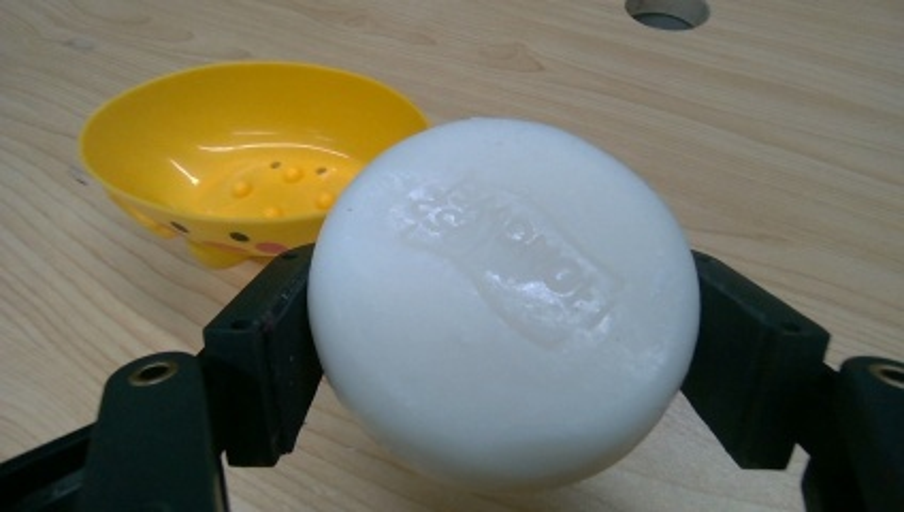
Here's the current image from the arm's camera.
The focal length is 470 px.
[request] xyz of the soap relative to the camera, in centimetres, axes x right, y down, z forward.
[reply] (0.8, 0.6, 7.0)
